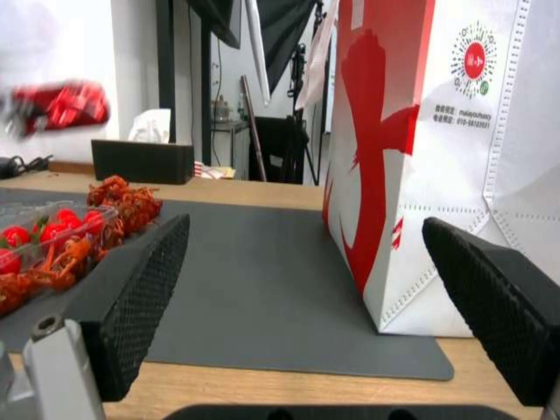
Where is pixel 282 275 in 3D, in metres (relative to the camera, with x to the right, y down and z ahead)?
(0.001, 0.061, 0.367)

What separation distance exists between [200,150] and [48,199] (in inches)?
34.98

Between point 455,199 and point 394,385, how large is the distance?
13.2 centimetres

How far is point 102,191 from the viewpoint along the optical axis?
542 millimetres

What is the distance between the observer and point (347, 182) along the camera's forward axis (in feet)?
1.163

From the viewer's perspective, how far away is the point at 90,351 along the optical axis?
0.070 meters

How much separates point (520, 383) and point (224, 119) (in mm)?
1993

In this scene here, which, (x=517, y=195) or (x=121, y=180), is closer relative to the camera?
(x=517, y=195)

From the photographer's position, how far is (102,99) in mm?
768

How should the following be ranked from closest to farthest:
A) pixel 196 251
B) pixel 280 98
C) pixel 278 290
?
pixel 278 290, pixel 196 251, pixel 280 98

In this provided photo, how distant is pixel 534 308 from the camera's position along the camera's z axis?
0.240ft

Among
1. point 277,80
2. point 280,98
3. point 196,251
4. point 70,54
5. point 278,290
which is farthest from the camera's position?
point 280,98

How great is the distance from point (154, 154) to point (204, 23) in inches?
27.64

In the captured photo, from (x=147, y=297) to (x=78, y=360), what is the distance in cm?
2.6

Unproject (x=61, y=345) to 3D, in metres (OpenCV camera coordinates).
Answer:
(-0.050, 0.023, 0.064)

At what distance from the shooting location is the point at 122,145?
2.322 feet

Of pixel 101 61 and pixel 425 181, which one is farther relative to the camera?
pixel 101 61

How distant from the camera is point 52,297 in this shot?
0.295 m

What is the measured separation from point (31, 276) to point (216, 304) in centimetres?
18.7

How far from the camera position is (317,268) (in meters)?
0.387

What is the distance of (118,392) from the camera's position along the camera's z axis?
75mm

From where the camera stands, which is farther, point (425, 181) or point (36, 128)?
point (36, 128)

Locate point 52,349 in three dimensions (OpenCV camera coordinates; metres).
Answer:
(-0.051, 0.023, 0.063)
